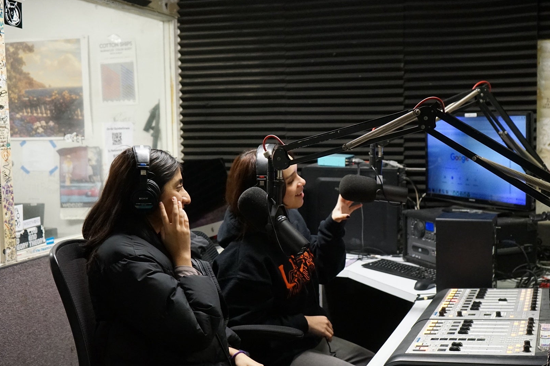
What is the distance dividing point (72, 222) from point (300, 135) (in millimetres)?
1525

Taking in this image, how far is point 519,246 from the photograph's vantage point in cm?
262

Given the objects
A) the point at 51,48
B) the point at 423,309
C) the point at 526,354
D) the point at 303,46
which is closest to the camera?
the point at 526,354

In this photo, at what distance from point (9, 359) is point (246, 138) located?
2.02 meters

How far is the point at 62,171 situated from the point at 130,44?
3.33 ft

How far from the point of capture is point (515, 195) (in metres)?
2.65

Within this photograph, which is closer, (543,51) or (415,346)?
(415,346)

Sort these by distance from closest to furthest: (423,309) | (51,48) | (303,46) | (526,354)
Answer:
(526,354) → (423,309) → (51,48) → (303,46)

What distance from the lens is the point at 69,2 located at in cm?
326

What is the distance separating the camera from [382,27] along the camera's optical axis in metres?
3.60

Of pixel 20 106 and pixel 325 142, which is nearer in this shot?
pixel 20 106

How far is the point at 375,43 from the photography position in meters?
3.62

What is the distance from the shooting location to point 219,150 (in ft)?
13.4

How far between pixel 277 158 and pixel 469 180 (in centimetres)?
179

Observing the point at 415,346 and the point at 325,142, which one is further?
the point at 325,142

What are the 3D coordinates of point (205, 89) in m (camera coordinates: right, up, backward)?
(-0.48, 0.65, -4.09)

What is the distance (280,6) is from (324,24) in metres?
0.33

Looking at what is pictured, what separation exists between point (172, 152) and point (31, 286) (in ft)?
5.07

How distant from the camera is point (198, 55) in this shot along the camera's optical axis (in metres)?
4.08

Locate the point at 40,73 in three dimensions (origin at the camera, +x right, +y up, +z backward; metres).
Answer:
(-1.23, 0.57, -3.14)

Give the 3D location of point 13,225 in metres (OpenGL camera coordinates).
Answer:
(-1.20, -0.20, -2.74)

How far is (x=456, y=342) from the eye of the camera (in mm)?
1652

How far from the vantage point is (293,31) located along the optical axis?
12.5 ft
